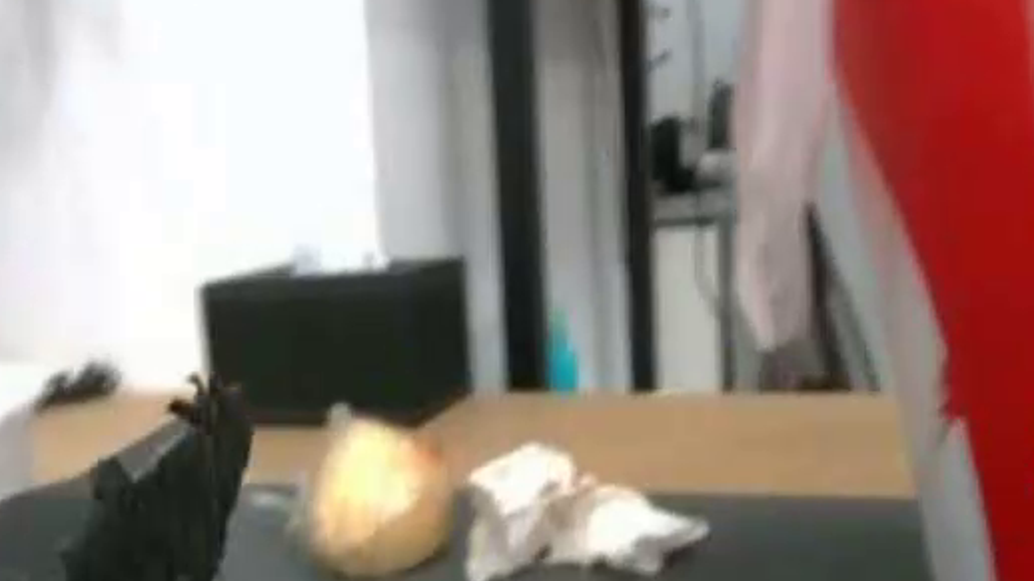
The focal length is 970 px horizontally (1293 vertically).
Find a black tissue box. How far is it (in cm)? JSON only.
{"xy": [374, 342], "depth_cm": 79.3}
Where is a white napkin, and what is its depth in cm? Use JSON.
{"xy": [539, 512], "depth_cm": 48.7}
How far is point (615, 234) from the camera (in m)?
1.594
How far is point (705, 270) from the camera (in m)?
2.040
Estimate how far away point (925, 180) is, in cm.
23.9
